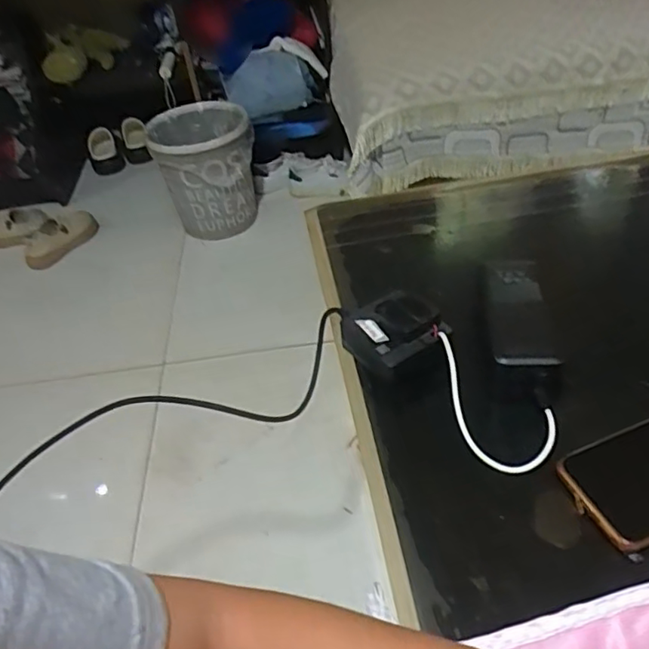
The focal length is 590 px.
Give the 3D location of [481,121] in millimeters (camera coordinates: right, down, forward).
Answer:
(318, -410, 1199)

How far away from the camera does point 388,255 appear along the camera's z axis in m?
0.656

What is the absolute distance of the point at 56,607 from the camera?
254 mm

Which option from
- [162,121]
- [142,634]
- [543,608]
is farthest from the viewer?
[162,121]

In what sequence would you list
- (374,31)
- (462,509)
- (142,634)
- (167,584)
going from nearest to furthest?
1. (142,634)
2. (167,584)
3. (462,509)
4. (374,31)

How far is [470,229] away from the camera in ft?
2.205

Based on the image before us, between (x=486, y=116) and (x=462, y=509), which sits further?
(x=486, y=116)

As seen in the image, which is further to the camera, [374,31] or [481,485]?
[374,31]

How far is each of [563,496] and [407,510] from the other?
0.111 meters

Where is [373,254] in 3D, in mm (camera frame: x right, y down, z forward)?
(54, -77, 657)

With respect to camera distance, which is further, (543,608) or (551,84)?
(551,84)

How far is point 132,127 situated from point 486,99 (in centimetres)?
91.2

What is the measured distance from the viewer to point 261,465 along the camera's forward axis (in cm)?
99.0

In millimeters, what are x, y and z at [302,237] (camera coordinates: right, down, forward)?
(-52, -203, 1384)

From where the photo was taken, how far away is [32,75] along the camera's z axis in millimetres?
1383

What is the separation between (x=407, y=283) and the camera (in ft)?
2.004

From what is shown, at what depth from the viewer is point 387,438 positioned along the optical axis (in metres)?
0.484

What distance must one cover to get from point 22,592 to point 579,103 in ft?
4.253

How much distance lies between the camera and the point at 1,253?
4.748 feet

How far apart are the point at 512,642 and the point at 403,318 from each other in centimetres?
25.3

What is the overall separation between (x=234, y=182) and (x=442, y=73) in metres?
0.484

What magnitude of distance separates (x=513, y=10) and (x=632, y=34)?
0.263 m

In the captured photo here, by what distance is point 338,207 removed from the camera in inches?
28.54
